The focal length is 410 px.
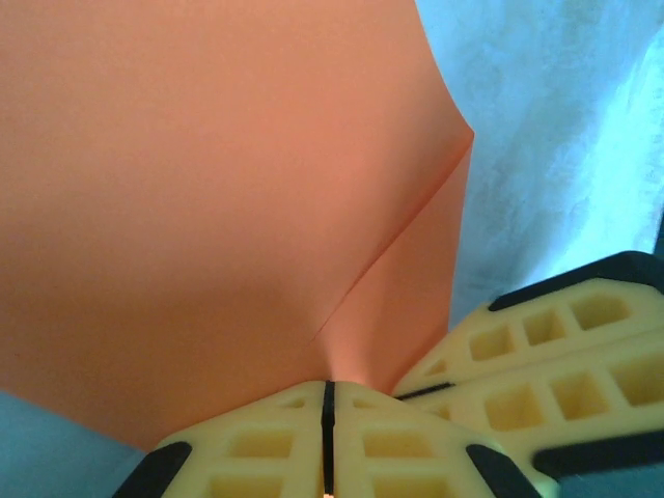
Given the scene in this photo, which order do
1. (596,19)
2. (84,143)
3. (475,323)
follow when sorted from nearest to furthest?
(84,143) → (475,323) → (596,19)

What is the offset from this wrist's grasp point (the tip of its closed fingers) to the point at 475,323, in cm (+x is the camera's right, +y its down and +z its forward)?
(3.8, -1.6, 1.2)

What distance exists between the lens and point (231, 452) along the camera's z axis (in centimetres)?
6.8

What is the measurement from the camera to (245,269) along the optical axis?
0.245 feet

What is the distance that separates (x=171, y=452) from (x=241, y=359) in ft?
0.069

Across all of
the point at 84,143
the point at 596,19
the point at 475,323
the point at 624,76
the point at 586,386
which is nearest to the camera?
the point at 84,143

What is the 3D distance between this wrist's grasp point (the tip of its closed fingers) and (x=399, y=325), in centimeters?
2.8

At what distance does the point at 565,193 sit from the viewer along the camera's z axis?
0.154 metres

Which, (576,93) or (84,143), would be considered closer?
(84,143)

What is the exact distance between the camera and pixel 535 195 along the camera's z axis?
0.457 feet

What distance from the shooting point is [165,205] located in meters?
0.063

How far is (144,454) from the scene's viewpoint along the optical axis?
7.0 cm

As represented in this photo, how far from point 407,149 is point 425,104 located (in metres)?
0.012

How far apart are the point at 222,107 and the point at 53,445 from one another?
0.058 m

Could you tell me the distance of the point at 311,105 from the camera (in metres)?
0.076

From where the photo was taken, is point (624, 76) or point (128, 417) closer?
point (128, 417)

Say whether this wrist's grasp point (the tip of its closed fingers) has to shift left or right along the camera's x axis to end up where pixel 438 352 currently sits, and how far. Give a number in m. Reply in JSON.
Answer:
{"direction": "right", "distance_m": 0.028}

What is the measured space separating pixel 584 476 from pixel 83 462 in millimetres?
80

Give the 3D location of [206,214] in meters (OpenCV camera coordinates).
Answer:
(-0.020, -0.006, 0.068)

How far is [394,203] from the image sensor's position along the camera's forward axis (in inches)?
3.76

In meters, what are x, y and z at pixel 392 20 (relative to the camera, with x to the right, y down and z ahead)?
(0.014, -0.048, 0.083)

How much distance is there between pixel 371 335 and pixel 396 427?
0.104 feet

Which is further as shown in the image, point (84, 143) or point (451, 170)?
point (451, 170)

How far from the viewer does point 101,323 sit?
60 mm

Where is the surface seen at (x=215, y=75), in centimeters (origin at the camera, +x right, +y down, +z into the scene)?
(-1.7, -2.8, 6.4)

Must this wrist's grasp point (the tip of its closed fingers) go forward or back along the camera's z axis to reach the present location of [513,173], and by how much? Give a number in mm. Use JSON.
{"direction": "forward", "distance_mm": 33}
